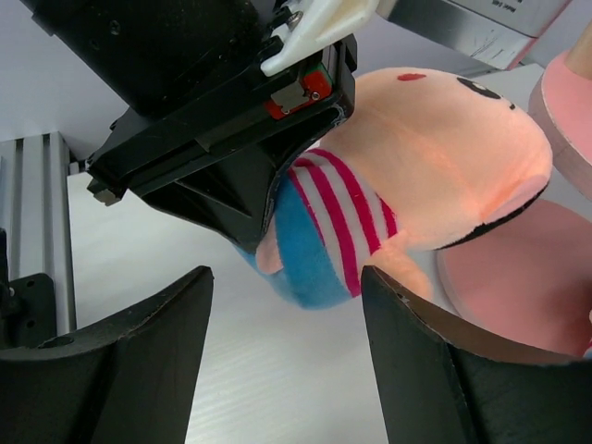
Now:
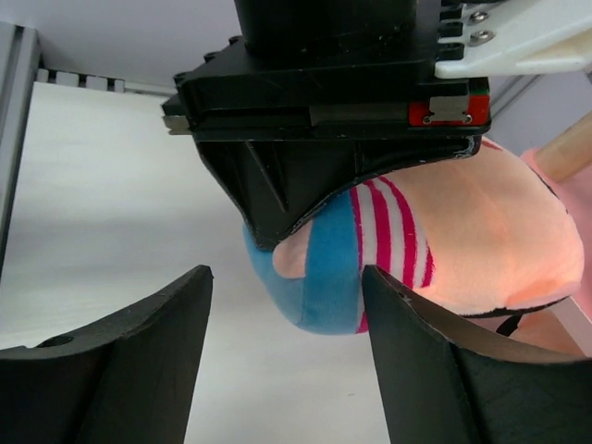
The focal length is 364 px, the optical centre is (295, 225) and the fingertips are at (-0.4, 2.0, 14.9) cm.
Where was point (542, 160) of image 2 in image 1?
[577, 59]
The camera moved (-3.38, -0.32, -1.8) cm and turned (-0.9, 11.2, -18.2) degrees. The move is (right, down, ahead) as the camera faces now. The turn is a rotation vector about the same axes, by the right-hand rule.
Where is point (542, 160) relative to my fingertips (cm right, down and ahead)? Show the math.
Match in image 1: (577, 59)
Lens distortion: small
With the camera's turn undone = (577, 59) rotated by (0.9, -11.2, 18.2) degrees = (511, 148)
Disparity in x = 511 - 542 = -31 px
Pixels from centre = 511 - 295 = 216 px
Depth = (focal length * move right - pixels from centre * move ahead) / disparity = (364 * (-3.38) - 216 * (-1.8)) / (-31) = (-1230.32 - (-388.8)) / (-31) = -841.52 / (-31) = 27.1 cm
Right of the camera: about 18.6 cm
Down from the camera: about -4.9 cm
From the fingertips = (right, down, depth) - fingertips = (18.6, -4.9, 27.1) - (-0.4, 2.0, 14.9) = (19.0, -6.9, 12.2) cm
Would the fingertips close on that exact spot? no
